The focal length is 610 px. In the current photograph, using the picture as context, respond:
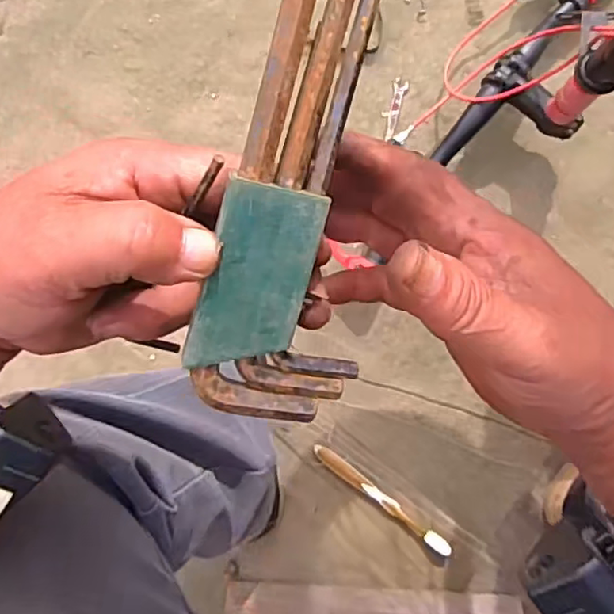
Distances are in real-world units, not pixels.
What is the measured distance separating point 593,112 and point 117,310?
0.702 metres

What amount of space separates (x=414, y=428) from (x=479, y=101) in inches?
15.32

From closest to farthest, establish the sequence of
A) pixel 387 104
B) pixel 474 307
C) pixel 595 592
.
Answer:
pixel 474 307
pixel 595 592
pixel 387 104

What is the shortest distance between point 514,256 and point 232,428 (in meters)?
0.440

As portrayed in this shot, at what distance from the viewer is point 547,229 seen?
749 millimetres

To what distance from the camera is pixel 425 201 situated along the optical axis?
0.780 ft

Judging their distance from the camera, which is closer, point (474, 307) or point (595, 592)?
point (474, 307)

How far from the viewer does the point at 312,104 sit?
194mm

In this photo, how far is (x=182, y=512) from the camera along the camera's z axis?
0.504 meters

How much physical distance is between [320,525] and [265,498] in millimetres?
144

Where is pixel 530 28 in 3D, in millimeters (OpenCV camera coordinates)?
(287, -356, 730)

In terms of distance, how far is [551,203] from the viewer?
0.742 m

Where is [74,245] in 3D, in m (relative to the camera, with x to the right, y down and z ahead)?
(-0.070, -0.019, 0.181)

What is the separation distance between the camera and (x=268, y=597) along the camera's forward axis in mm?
776

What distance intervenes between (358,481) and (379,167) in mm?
592

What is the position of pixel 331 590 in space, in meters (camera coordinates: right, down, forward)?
(0.027, 0.308, 0.767)

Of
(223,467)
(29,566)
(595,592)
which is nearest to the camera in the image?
(595,592)

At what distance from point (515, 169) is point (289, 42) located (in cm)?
61.7

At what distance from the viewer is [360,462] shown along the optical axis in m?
0.774

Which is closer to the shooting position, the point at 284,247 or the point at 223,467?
the point at 284,247

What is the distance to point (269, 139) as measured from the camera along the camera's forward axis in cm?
19.5

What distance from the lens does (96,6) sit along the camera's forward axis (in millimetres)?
735

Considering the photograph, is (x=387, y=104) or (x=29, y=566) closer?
(x=29, y=566)
